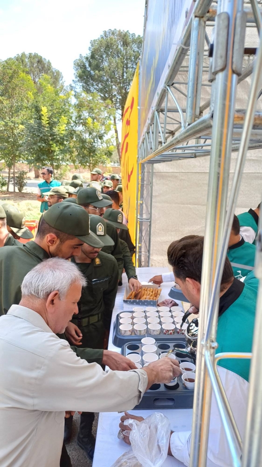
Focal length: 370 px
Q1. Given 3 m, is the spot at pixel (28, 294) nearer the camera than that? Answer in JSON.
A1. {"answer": true}

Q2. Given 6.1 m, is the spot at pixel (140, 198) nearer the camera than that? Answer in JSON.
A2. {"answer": true}

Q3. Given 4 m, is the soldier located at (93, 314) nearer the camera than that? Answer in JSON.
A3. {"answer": true}

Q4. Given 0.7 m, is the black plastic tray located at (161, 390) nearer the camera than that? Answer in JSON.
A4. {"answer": false}

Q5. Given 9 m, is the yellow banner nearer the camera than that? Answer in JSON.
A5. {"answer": true}

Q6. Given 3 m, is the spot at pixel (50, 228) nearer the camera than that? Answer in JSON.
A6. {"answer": true}

